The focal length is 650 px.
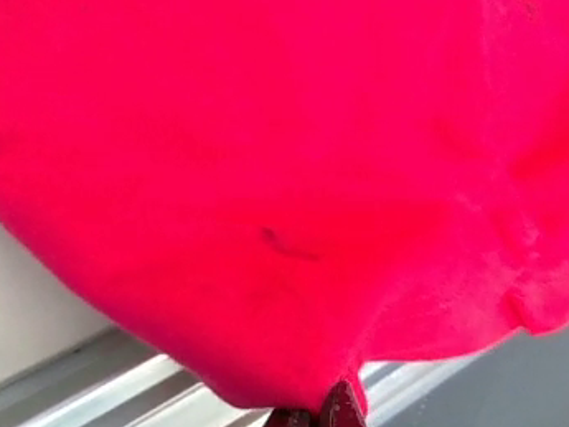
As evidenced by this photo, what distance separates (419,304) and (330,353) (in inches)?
1.71

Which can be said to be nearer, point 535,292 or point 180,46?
point 180,46

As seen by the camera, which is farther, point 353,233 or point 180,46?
point 353,233

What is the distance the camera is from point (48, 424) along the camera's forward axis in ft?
0.536

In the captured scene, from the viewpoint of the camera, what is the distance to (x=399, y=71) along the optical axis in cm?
16.9

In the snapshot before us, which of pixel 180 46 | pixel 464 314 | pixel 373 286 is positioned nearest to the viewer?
pixel 180 46

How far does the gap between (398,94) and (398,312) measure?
0.193 ft

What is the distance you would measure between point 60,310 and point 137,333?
20mm

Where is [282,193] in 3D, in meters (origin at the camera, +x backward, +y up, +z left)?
(-0.167, 0.005, 0.000)

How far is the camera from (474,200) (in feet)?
0.640

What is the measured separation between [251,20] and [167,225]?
0.049 meters

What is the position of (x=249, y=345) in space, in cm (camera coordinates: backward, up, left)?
(-14.7, -3.0, 0.8)

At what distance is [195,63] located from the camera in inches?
5.61

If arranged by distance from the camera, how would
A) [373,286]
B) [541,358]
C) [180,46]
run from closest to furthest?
[180,46] → [373,286] → [541,358]

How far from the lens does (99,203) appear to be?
5.58 inches

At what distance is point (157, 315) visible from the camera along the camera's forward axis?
14.9 centimetres

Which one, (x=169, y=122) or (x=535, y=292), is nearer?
(x=169, y=122)

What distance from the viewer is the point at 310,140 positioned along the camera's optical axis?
6.51 inches

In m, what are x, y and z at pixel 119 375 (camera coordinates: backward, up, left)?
(-0.169, -0.042, 0.042)

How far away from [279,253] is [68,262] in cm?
5.1

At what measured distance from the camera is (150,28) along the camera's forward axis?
0.135m

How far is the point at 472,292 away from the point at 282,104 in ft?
0.272

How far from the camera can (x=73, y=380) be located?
0.163 metres
